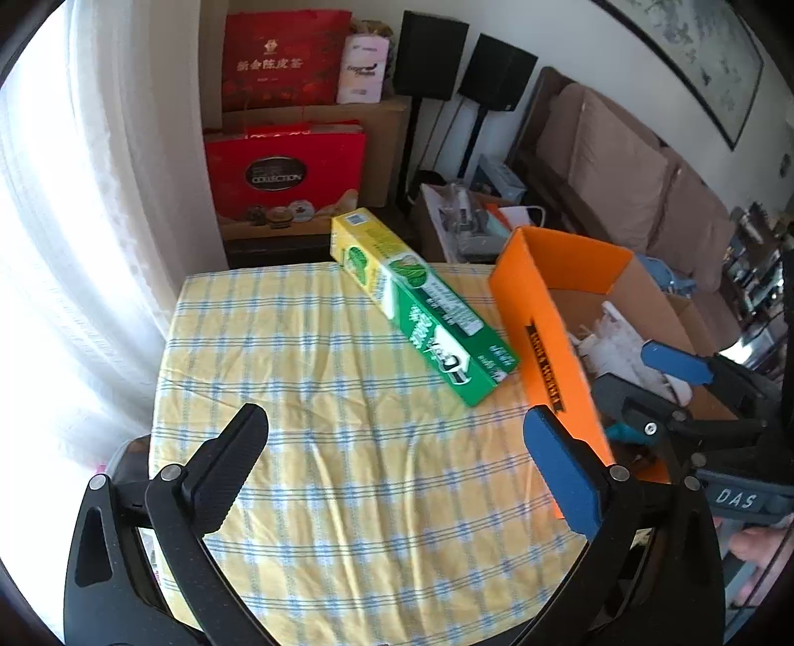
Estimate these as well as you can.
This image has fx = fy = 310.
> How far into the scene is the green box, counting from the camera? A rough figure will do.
264 mm
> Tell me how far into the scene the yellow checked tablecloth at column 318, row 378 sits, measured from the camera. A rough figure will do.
266 mm
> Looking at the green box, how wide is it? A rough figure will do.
65 mm
